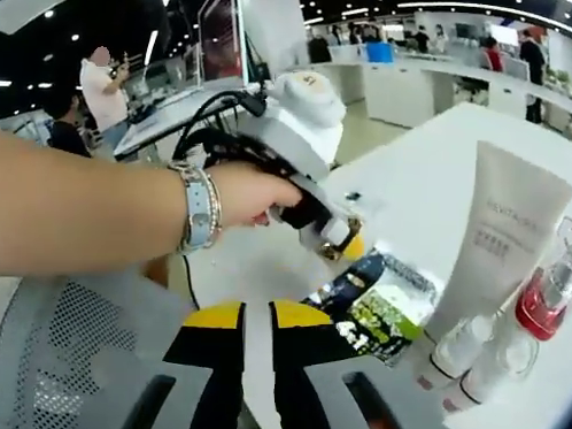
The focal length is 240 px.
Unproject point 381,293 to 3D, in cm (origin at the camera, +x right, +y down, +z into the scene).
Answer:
(10.3, 8.5, 23.6)

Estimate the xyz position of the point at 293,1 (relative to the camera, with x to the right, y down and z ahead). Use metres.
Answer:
(0.269, -3.734, 3.079)

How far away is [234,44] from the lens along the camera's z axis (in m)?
0.337

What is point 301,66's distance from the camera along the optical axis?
3375 millimetres

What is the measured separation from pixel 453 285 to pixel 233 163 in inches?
7.03

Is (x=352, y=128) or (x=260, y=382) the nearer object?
(x=260, y=382)

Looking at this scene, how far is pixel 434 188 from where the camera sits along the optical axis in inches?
14.28

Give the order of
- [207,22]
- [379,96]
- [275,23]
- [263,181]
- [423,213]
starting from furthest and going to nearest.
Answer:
[275,23] → [379,96] → [207,22] → [423,213] → [263,181]

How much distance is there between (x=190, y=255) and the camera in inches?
13.49

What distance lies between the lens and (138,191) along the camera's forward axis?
0.400 feet

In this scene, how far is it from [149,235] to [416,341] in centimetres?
24.0

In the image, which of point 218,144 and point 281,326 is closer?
point 281,326

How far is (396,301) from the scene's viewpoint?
224mm

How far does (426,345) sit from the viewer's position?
16.2 centimetres

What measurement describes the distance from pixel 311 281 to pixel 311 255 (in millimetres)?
40

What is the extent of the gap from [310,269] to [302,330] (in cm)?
20.5

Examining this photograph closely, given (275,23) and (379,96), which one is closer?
(379,96)

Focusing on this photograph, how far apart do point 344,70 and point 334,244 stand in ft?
11.894

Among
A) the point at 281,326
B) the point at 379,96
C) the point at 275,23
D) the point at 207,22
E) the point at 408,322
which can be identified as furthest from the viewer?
the point at 275,23

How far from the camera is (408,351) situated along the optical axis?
180mm

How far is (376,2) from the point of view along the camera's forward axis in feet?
11.502

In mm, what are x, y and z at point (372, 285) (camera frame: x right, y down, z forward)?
(96, 78, 247)

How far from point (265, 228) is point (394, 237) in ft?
0.614
